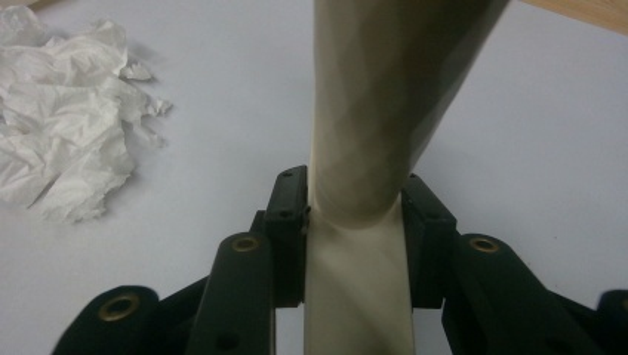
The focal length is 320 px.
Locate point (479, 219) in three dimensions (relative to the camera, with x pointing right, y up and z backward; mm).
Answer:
(92, -24, -179)

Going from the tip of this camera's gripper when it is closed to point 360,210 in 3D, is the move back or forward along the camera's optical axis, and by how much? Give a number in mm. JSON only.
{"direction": "back", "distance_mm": 35}

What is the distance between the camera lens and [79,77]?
20.1cm

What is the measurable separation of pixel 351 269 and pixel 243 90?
0.581 feet

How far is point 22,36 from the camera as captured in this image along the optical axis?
22.3 cm

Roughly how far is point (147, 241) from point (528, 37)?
0.984ft

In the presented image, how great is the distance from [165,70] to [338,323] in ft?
0.746

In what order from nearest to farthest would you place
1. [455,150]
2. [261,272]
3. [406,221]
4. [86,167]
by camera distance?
1. [261,272]
2. [406,221]
3. [86,167]
4. [455,150]

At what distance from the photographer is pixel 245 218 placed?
0.182 meters

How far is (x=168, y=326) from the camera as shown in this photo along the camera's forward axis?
62mm

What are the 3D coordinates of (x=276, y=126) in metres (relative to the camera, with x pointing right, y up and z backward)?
(-0.024, 0.033, -0.210)

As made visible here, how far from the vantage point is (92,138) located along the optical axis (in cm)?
19.3

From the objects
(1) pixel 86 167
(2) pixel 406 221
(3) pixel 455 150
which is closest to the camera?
(2) pixel 406 221

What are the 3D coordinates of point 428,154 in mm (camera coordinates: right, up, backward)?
(71, 14, -199)

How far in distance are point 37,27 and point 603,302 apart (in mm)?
329

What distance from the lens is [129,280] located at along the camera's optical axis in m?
0.168

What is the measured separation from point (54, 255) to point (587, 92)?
1.136ft

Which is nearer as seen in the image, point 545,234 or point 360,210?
point 360,210

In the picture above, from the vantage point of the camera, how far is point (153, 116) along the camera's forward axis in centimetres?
21.5

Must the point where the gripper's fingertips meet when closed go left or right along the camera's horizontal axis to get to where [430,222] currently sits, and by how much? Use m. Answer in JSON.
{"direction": "right", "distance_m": 0.018}

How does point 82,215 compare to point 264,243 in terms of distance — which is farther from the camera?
point 82,215

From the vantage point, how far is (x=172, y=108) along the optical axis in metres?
0.219

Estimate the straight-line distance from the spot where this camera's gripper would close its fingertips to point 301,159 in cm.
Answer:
9.0

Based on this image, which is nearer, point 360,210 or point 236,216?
point 360,210

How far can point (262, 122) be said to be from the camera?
0.212 m

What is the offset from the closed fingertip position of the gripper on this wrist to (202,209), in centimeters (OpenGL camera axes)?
(-7.3, -1.2, -7.3)

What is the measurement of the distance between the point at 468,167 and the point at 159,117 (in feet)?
0.660
